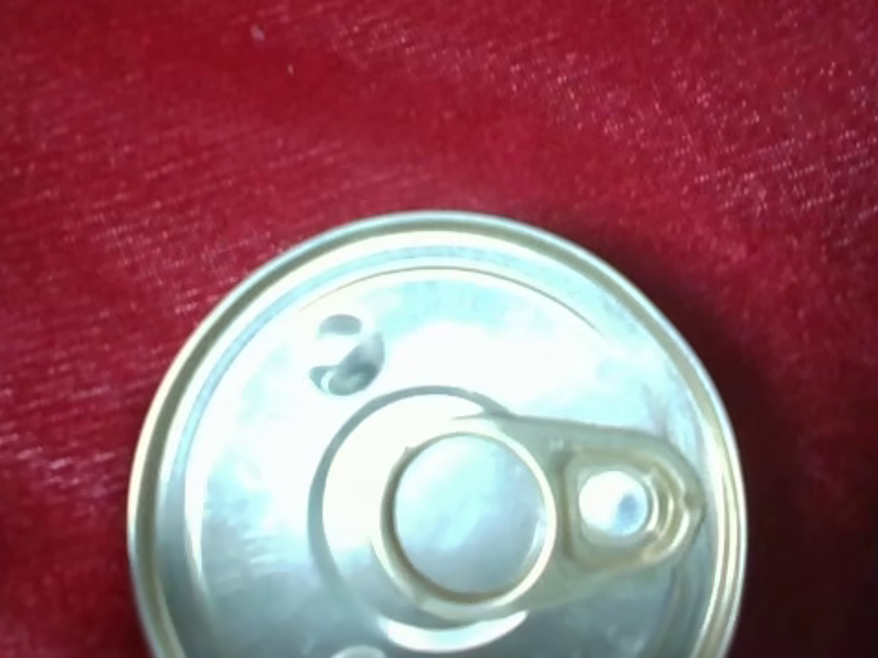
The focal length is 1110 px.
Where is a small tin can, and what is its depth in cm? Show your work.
Location: (435, 438)
Edges: (142, 435), (732, 435)
Span in pixels = 732 − 142 = 590 px
True span ≈ 6.5 cm
Distance = focal length × true span / span in pixels = 1110 × 6.5 / 590 = 12.2 cm
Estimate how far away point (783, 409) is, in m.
0.153
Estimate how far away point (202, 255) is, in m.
0.159
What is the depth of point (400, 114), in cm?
16.0
